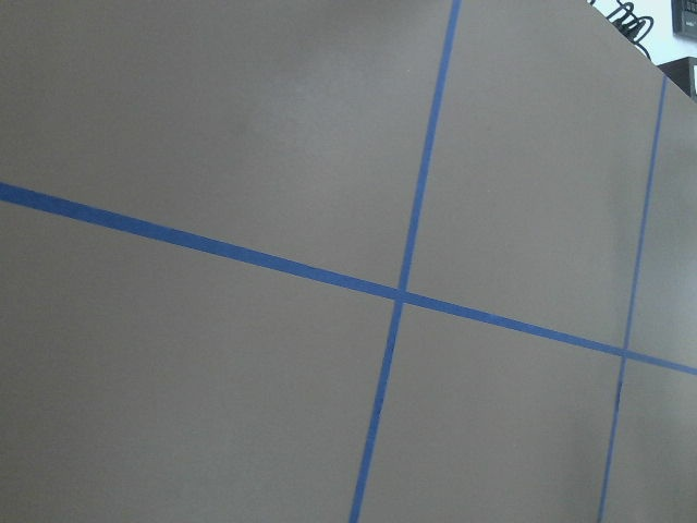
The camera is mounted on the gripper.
Between the surface at (231, 457) and the surface at (608, 208), the one more in the foreground is the surface at (231, 457).
The actual distance between the surface at (46, 375) and the surface at (608, 208) is close to 61.6 centimeters.
From the viewpoint of this photo, the surface at (471, 458) is 50.1 centimeters away.
